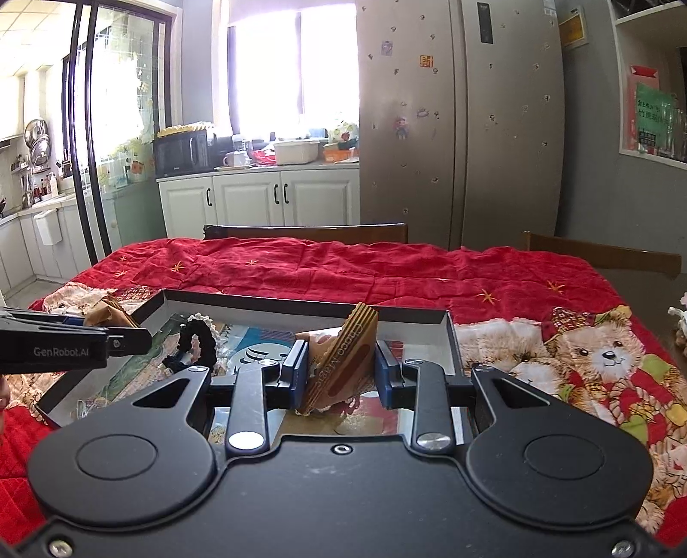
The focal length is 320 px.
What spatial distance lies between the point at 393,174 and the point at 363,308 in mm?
1221

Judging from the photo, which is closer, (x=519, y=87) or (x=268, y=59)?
(x=519, y=87)

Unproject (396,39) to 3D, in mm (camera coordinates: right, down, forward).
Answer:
(220, -923, 1023)

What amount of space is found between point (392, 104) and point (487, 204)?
0.572 metres

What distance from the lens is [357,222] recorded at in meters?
1.725

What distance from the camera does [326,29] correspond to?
5.549 ft

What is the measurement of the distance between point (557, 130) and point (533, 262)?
104.2cm

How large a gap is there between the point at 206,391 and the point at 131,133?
2.315 m

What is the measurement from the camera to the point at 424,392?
0.253 feet

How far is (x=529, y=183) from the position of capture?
1168 mm

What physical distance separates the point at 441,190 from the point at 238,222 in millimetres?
1192

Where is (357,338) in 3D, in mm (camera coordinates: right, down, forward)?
(7, 28, 129)

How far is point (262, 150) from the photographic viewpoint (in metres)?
1.891

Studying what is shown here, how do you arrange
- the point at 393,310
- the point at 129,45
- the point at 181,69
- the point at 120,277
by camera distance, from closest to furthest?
1. the point at 393,310
2. the point at 120,277
3. the point at 129,45
4. the point at 181,69

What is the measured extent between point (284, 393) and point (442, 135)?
1290 mm

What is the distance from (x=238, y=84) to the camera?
195.2cm

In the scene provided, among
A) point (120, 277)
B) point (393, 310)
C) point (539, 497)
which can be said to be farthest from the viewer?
point (120, 277)

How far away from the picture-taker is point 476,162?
118.2 centimetres

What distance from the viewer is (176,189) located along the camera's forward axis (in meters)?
1.834

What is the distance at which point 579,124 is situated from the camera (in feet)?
3.240

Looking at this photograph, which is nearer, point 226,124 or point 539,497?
point 539,497

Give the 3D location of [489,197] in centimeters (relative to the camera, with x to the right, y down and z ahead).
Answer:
(62.3, -30.6, 122.6)

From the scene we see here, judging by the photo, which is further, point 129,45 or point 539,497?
point 129,45
